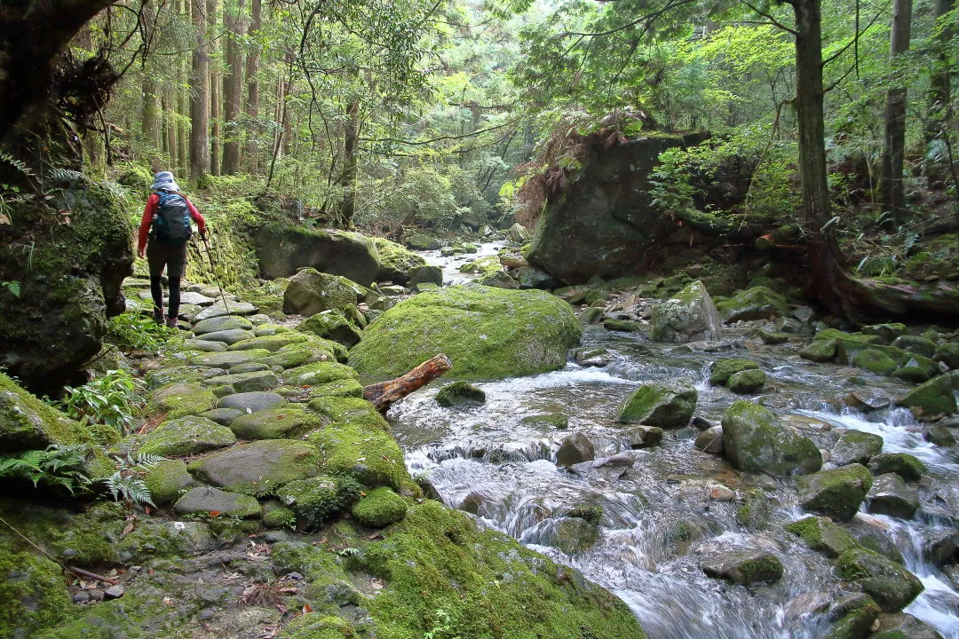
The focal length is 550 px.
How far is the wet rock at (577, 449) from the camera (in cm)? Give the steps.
Endpoints: (556, 453), (594, 453)
Actual span: about 34.8 cm
Span in the image = 594 - 556 = 38 px
Depth = focal length * actual span / span in the image = 550 * 34.8 / 38 = 503.7 cm
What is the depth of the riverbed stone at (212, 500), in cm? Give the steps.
Endpoints: (174, 504), (262, 507)
Actual span: about 39.0 cm
Span in the image = sqrt((262 - 174)^2 + (507 - 504)^2) = 88 px
Depth = focal length * actual span / span in the image = 550 * 39.0 / 88 = 243.8 cm
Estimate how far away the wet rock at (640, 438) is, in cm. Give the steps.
Endpoints: (623, 438), (663, 434)
Actual span: about 39.2 cm
Span in the image = sqrt((663 - 623)^2 + (438 - 434)^2) = 40 px
Depth = focal length * actual span / span in the image = 550 * 39.2 / 40 = 539.0 cm
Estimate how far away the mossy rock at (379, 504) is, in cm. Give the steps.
Endpoints: (351, 508), (407, 508)
Actual span: about 26.2 cm
Span in the image = 407 - 351 = 56 px
Depth = focal length * actual span / span in the image = 550 * 26.2 / 56 = 257.3 cm
